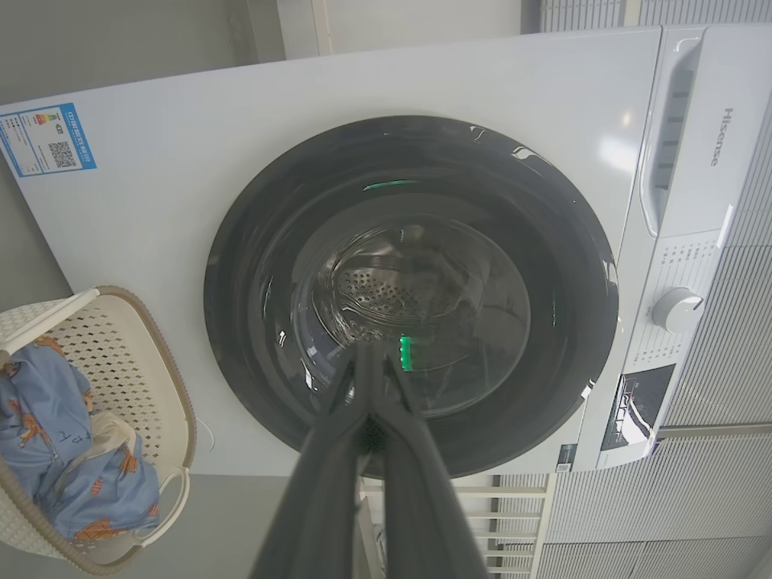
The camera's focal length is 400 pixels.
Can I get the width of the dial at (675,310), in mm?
around 47 millimeters
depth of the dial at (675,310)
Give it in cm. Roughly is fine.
around 47 centimeters
